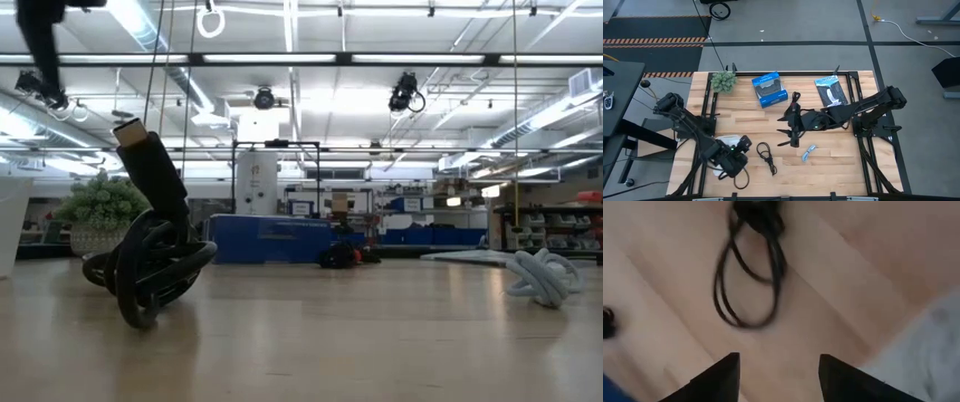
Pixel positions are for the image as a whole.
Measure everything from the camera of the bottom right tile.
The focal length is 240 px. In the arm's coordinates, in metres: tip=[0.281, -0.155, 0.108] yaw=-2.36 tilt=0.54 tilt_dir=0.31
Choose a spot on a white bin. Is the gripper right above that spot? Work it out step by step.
White bin: pixel (944, 353)
Going straight down, the gripper lands at: (836, 334)
Error right in the picture ≈ 0.080 m
Error up in the picture ≈ -0.010 m
Picture right, in the arm's axes = (cos(yaw), sin(yaw)) = (cos(-2.36), sin(-2.36)) = (-0.710, -0.704)
Picture up, in the arm's axes = (-sin(yaw), cos(yaw)) = (0.704, -0.710)
Move = error right × picture right + error up × picture up = 0.080 × (-0.710, -0.704) + (-0.010) × (0.704, -0.710) = (-0.064, -0.049) m
Goal = tip + move = (0.281, -0.155) + (-0.064, -0.049) = (0.217, -0.204) m
Length of the move = √((-0.064)² + (-0.049)²) = 0.081 m
Lined up (within 0.02 m)? 0.081 ≥ 0.02, so no
